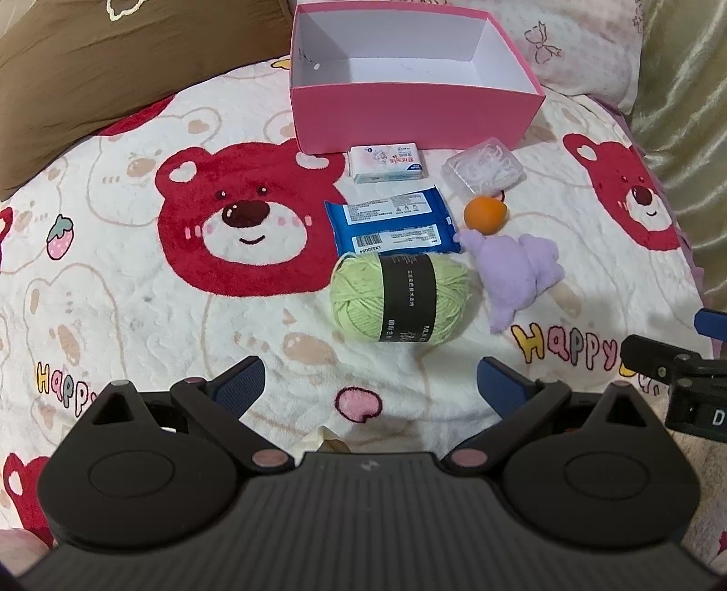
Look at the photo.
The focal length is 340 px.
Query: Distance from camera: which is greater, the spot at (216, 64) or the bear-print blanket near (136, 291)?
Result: the spot at (216, 64)
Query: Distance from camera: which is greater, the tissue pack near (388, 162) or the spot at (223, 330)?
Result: the tissue pack near (388, 162)
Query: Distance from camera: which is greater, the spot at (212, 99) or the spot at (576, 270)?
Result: the spot at (212, 99)
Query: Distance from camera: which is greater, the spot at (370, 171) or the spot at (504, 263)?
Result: the spot at (370, 171)
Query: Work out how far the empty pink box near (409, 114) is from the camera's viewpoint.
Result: roughly 34 cm
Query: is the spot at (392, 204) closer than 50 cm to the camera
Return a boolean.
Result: true
